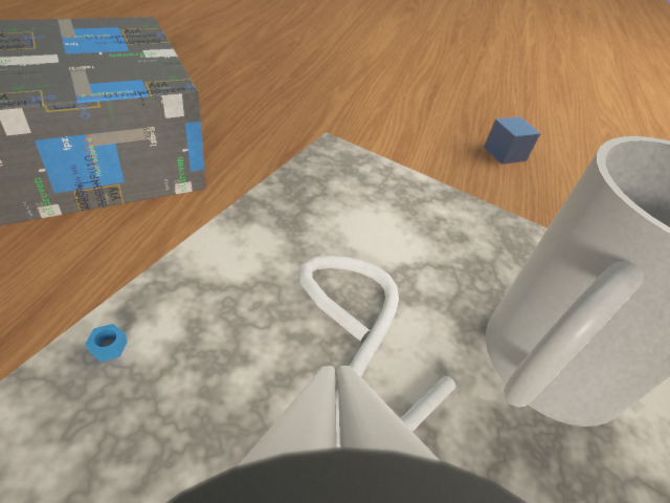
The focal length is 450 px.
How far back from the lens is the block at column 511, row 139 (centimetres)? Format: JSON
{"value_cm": 32.5}
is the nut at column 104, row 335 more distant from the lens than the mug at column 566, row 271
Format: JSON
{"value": true}
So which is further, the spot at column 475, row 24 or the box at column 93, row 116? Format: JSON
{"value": "spot at column 475, row 24"}
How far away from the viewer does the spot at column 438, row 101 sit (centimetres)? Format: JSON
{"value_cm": 40.0}
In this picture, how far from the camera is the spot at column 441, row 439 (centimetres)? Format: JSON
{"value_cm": 18.1}
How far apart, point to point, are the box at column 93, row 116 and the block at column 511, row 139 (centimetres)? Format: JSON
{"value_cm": 26.7}
